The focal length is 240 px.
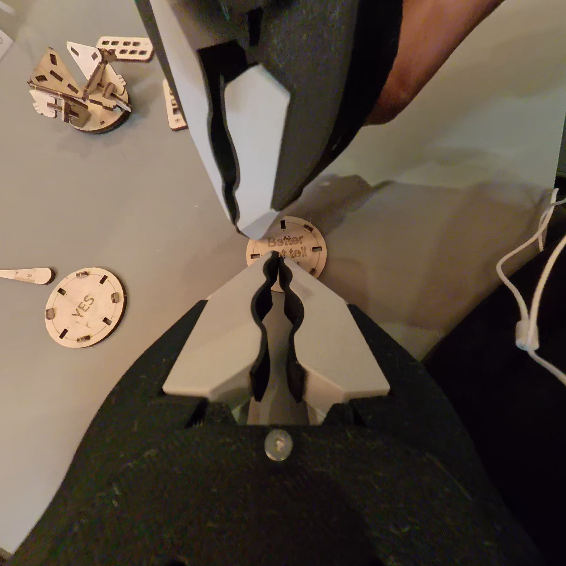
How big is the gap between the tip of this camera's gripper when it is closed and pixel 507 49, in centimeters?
24.9

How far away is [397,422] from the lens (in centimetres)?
5.8

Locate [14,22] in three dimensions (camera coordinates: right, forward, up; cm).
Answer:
(-26.4, 23.3, 25.6)

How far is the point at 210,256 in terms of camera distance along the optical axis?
0.534 feet

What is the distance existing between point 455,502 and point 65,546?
0.066 meters

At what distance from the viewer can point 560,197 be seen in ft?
0.545

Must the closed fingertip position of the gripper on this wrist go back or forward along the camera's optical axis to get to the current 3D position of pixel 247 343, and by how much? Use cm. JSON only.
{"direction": "back", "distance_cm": 7.4}

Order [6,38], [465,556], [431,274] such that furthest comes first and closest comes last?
[6,38], [431,274], [465,556]

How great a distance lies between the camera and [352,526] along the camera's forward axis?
0.040 m

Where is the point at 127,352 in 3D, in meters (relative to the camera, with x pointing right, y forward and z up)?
(-0.098, 0.150, -0.044)

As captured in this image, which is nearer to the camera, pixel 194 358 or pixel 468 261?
pixel 194 358

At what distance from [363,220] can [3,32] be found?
1.276ft

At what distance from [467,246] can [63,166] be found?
303mm

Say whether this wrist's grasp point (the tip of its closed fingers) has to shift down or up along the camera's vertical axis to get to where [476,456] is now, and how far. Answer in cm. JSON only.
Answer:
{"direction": "down", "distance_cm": 5.2}

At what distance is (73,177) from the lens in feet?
0.607

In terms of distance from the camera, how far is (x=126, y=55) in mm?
209

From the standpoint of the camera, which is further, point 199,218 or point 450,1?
point 199,218

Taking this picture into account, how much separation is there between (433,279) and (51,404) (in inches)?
9.78

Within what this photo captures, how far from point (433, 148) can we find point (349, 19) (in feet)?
0.573

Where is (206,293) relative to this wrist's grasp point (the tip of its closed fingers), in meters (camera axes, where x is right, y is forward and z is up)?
(-0.050, 0.004, -0.021)

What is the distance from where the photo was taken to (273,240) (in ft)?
0.530

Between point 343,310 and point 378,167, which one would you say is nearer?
point 343,310

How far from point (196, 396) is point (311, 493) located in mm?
36

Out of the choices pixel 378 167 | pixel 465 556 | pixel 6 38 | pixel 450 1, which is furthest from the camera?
pixel 6 38

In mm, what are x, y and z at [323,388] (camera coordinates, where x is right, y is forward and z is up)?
(12, 67, -30)

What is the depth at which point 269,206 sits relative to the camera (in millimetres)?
93

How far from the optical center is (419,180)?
0.167m
